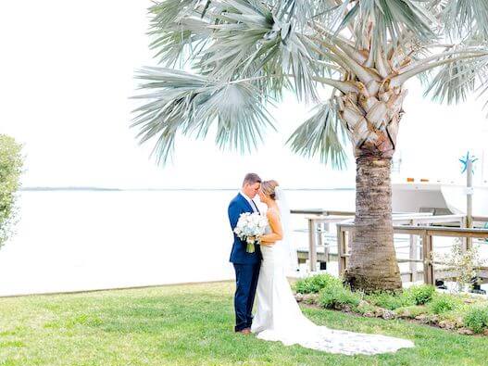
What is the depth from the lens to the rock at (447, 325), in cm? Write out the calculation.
Opposite edges: (438, 323), (455, 326)
Actual size parallel to the image plane ≈ 20.7 cm
Apparent size = √((455 - 438)² + (326 - 323)²) = 17 px
Focal length ≈ 680 px
Depth = focal length × actual size / apparent size = 680 × 20.7 / 17 = 828.0 cm
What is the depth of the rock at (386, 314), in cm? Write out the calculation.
Opposite edges: (374, 311), (395, 316)
Actual size parallel to the image plane ≈ 28.7 cm
Apparent size = √((395 - 374)² + (316 - 311)²) = 22 px
Depth = focal length × actual size / apparent size = 680 × 28.7 / 22 = 887.1 cm
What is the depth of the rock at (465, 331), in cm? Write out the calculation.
Opposite edges: (457, 329), (473, 333)
Actual size parallel to the image plane ≈ 18.6 cm
Apparent size = √((473 - 457)² + (333 - 329)²) = 16 px
Depth = focal length × actual size / apparent size = 680 × 18.6 / 16 = 790.5 cm
